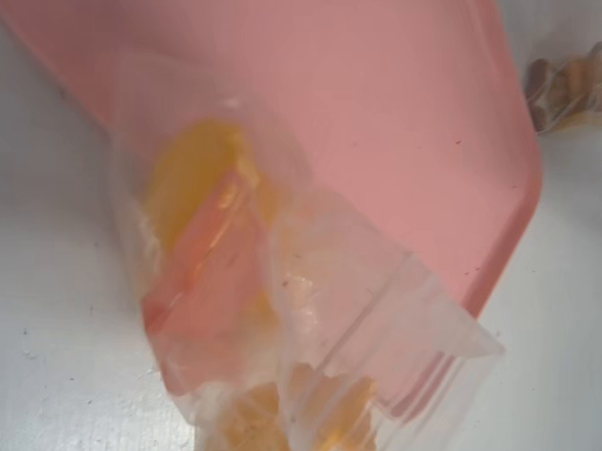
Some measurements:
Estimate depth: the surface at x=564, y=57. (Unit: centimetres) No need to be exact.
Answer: 35
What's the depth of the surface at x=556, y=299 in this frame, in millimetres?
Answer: 424
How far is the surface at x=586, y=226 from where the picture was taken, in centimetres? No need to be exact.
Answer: 45
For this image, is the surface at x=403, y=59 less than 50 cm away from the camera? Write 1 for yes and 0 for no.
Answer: 1
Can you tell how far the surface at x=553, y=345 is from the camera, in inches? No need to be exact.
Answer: 17
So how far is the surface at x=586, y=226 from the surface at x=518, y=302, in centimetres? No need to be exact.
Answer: 14
